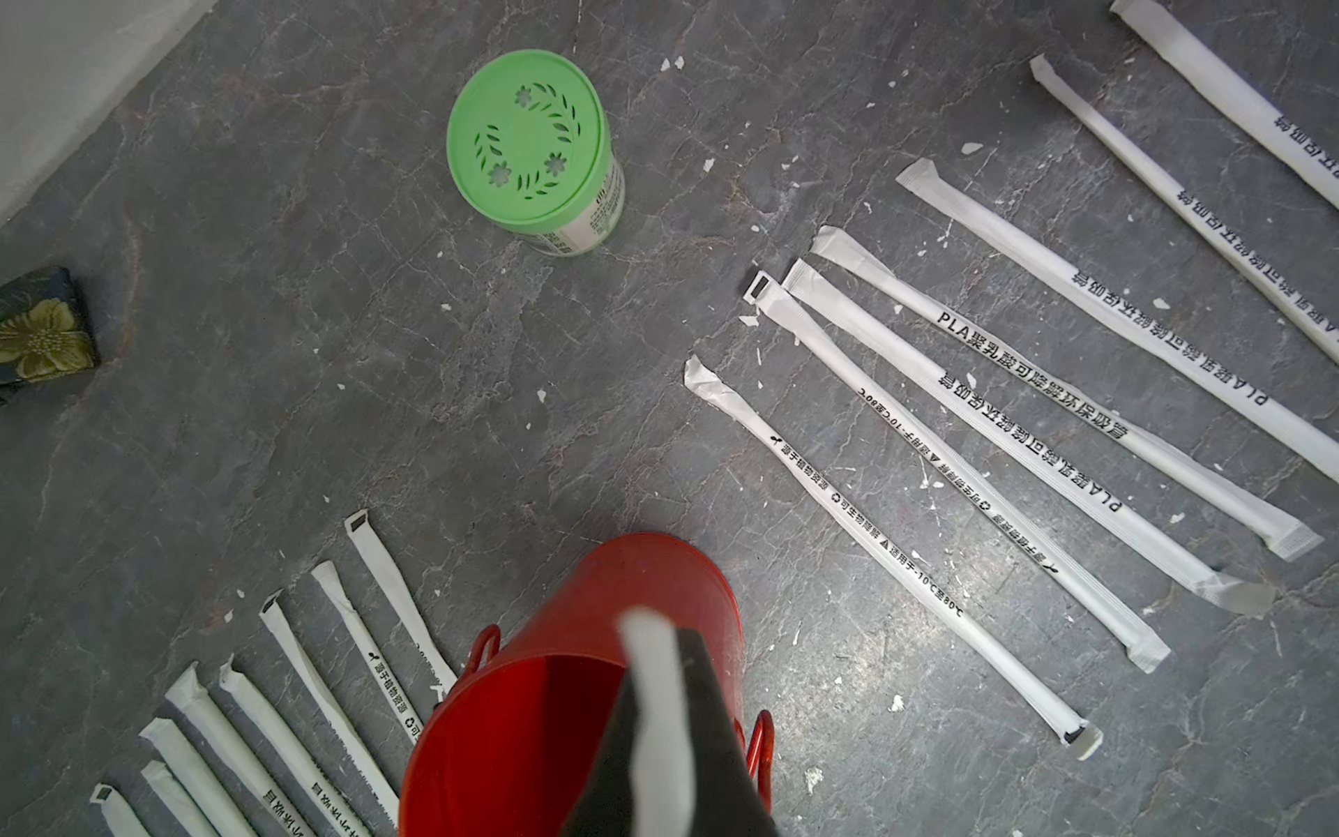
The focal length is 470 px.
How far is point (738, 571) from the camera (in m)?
0.226
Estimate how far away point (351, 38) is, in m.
0.261
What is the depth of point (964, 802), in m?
0.211
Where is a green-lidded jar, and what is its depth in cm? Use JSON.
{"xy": [537, 172], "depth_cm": 19.2}
